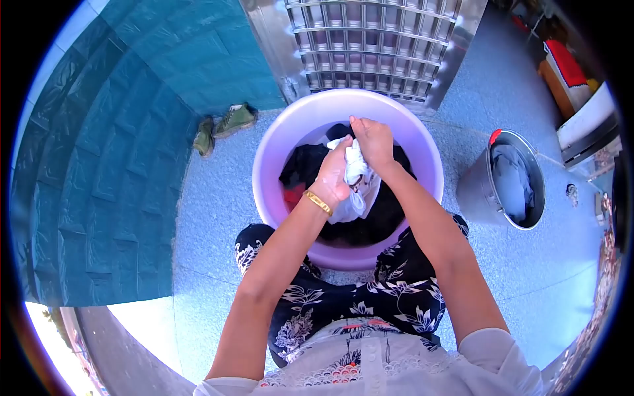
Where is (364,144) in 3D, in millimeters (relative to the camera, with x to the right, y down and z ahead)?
(79, -101, 338)

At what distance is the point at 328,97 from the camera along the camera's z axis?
0.61 meters

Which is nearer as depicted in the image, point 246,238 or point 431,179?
point 246,238

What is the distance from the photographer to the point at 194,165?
0.84m

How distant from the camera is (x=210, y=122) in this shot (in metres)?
0.84

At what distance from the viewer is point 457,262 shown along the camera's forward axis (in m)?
0.24

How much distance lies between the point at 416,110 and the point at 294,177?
584 millimetres

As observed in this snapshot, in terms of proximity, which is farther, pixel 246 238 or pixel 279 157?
pixel 279 157

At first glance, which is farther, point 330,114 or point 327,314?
point 330,114

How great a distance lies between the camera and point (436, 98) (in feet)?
2.03

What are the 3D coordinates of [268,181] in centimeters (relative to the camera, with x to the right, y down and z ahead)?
(-15.6, -6.2, 60.5)

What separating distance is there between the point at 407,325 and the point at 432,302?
0.07 meters

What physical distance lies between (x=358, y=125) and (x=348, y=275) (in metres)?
0.53

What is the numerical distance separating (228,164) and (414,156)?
74.5cm

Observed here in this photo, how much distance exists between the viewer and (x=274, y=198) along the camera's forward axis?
61.8 cm

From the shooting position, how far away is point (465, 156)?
0.69 metres

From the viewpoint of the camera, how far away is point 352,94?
23.86 inches

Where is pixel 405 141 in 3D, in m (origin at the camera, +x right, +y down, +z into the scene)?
(0.297, -0.209, 0.632)

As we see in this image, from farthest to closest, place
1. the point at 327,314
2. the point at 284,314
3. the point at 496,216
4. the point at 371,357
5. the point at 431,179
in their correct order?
1. the point at 496,216
2. the point at 431,179
3. the point at 327,314
4. the point at 284,314
5. the point at 371,357

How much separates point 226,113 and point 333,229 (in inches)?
28.27

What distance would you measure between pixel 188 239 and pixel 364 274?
769 mm

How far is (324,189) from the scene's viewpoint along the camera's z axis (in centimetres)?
31.5

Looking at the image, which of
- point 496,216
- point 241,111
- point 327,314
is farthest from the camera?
point 241,111
